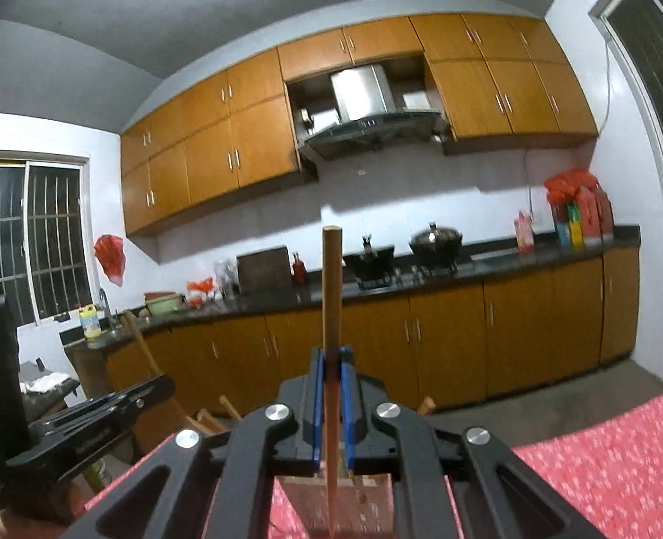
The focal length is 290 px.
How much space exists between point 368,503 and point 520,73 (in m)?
2.115

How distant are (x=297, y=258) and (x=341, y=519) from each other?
1.788 m

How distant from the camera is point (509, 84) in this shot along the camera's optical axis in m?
1.248

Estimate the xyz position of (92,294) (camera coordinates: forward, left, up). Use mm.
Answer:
(1674, 1841, -165)

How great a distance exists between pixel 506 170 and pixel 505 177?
5.6cm

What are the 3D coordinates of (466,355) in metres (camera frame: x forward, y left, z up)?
(1.304, -0.679, -0.426)

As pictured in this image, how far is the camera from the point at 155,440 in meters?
1.286

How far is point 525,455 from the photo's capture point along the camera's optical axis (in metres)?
0.325

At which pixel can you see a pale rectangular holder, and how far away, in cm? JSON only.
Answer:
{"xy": [361, 505], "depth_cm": 25.0}

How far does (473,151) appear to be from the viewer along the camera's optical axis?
1.644 metres

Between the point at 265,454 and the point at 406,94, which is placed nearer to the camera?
the point at 265,454

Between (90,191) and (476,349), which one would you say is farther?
(90,191)

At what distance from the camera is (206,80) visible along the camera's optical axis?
1.664 m

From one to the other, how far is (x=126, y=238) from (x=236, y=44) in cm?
179.4

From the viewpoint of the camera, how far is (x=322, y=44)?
1.463m

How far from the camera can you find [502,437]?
1025 millimetres

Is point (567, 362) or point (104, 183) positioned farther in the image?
point (104, 183)

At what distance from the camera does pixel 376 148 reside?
178.9 cm
